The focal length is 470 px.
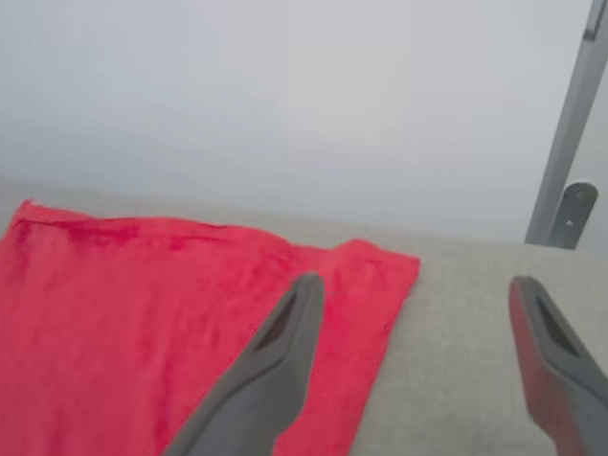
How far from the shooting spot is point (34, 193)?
1.581 ft

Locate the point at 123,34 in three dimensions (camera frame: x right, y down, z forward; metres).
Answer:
(-0.195, -0.213, 0.558)

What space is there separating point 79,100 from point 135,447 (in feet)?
1.608

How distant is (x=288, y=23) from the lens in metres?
0.477

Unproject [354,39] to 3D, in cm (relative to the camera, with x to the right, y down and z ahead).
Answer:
(5.0, -18.8, 46.3)

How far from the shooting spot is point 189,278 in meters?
0.385

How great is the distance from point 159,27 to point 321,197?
0.272 meters

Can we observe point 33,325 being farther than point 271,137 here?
No

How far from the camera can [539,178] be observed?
0.509 metres

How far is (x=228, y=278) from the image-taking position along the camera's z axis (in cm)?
38.1

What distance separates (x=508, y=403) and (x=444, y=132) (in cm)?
31.4

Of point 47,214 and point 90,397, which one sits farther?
point 47,214

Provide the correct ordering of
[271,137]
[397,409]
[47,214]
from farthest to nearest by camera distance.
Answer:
1. [271,137]
2. [47,214]
3. [397,409]

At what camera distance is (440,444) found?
0.274 m

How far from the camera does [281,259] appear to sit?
0.391 meters

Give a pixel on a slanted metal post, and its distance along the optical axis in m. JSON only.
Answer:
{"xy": [593, 55], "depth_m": 0.392}

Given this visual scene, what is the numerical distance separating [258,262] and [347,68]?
232 mm

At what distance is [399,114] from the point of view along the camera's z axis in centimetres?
51.1
